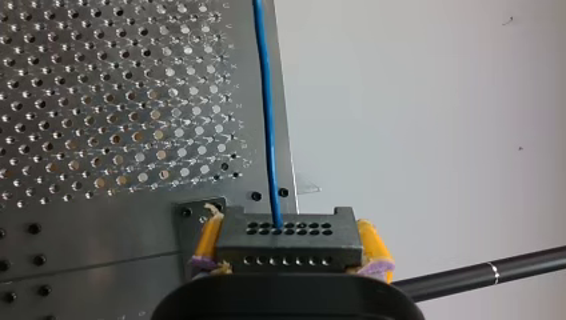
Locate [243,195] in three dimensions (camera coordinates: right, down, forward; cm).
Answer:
(-4.3, 2.5, 42.0)

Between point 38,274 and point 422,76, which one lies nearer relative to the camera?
point 38,274

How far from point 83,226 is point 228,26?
0.798ft

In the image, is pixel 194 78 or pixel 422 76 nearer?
pixel 194 78

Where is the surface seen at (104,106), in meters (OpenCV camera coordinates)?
(-0.173, -0.063, 0.387)

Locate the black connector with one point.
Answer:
(289, 248)

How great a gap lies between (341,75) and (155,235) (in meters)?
0.695

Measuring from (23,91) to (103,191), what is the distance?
115 mm

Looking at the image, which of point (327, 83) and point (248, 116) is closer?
point (248, 116)

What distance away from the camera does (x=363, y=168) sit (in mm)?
996

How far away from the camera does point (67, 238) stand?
38.6 centimetres

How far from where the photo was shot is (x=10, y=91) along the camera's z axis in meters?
0.369

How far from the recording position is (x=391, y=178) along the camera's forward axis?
102.0 cm

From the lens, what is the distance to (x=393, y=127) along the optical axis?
100.8cm

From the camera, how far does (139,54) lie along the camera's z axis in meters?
0.390

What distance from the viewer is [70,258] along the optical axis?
0.388 metres

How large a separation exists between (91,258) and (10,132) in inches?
5.43

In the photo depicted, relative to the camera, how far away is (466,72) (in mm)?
1050
